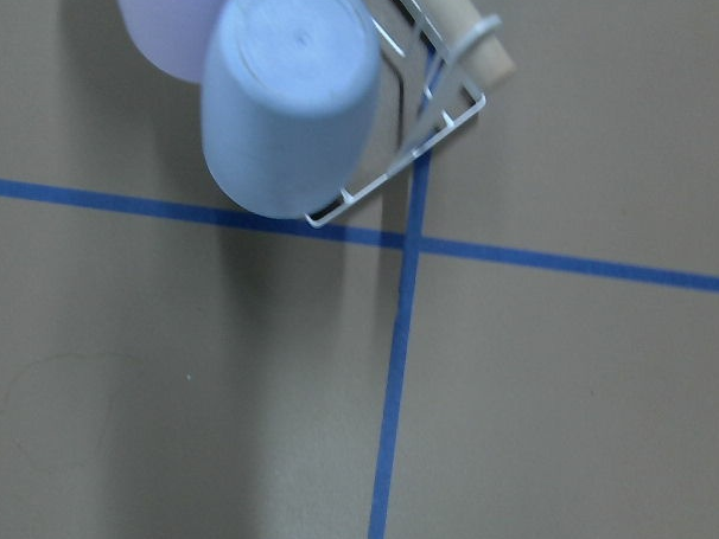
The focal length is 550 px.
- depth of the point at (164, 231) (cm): 32.9
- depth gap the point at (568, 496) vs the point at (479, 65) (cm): 18.0
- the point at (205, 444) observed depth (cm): 33.0
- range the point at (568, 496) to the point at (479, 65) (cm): 29.1
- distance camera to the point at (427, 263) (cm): 34.3
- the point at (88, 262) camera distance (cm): 32.5
